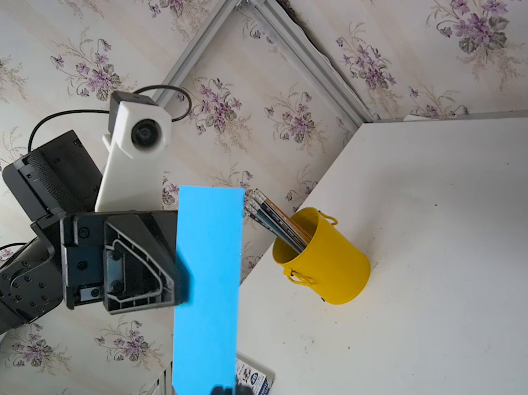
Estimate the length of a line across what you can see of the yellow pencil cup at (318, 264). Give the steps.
Actual span ~ 8.6 cm
Edge pixels: (303, 285), (341, 234)
Apparent span = sqrt((341 - 303)**2 + (285 - 234)**2) = 64 px
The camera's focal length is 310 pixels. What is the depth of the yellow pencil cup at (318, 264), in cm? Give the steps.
Depth = focal length * actual span / apparent span = 310 * 8.6 / 64 = 41.7 cm
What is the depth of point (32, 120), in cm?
62.3
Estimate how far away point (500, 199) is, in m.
0.367
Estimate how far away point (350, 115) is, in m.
0.741
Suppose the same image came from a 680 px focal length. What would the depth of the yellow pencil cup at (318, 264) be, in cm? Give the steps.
Depth = focal length * actual span / apparent span = 680 * 8.6 / 64 = 91.4 cm
